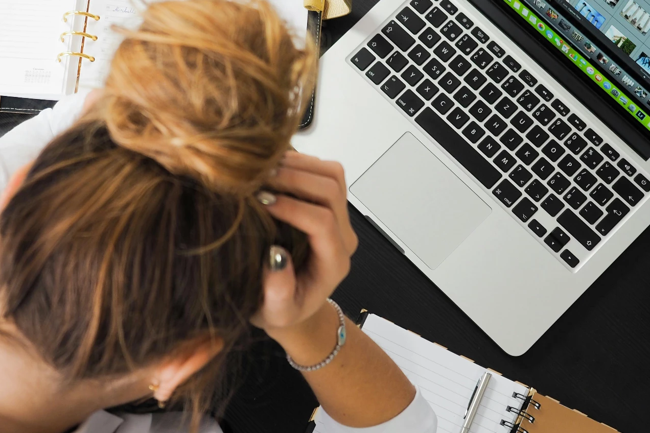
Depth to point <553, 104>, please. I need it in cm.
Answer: Close to 62.2 cm.
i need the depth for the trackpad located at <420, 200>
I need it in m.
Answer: It's about 0.614 m away.
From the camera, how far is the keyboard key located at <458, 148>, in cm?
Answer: 61.8 cm from the camera.
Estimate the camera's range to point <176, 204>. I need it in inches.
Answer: Somewhere near 12.4 in.
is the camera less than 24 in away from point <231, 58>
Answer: yep
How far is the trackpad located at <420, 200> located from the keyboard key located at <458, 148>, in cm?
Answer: Best guess: 6.1 cm.
